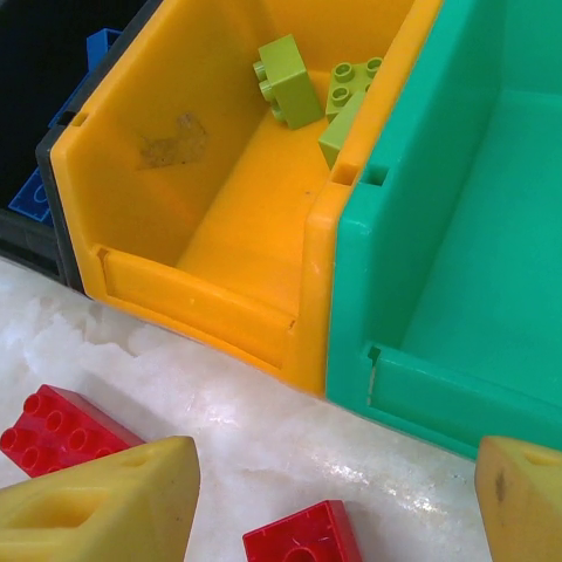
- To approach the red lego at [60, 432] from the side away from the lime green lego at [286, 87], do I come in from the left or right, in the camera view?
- left
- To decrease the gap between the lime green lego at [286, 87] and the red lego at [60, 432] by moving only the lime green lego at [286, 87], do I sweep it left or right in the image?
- left
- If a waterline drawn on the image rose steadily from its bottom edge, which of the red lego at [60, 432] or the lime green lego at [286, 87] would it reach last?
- the lime green lego
